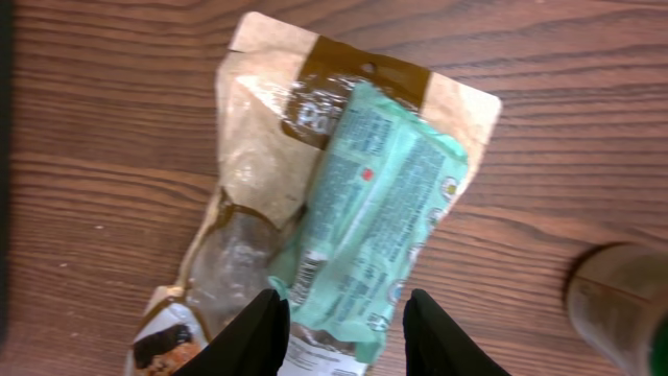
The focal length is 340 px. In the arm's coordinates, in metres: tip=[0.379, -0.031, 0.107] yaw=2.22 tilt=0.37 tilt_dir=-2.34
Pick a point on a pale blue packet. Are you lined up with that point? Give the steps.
Pale blue packet: pixel (392, 166)
Spot straight below the gripper: (340, 252)
Offset right in the picture ≈ 0.023 m
Offset up in the picture ≈ 0.038 m
Picture right, in the arm's axes = (cos(yaw), sin(yaw)) = (cos(2.22), sin(2.22)) = (-0.605, 0.797)
Picture up, in the arm's axes = (-sin(yaw), cos(yaw)) = (-0.797, -0.605)
Move = offset right × picture right + offset up × picture up = 0.023 × (-0.605, 0.797) + 0.038 × (-0.797, -0.605) = (-0.044, -0.005) m
New position = tip + move = (0.379, -0.031) + (-0.044, -0.005) = (0.335, -0.036) m
Length of the move = √((-0.044)² + (-0.005)²) = 0.044 m
Lined up (within 0.02 m)? 0.044 ≥ 0.02, so no
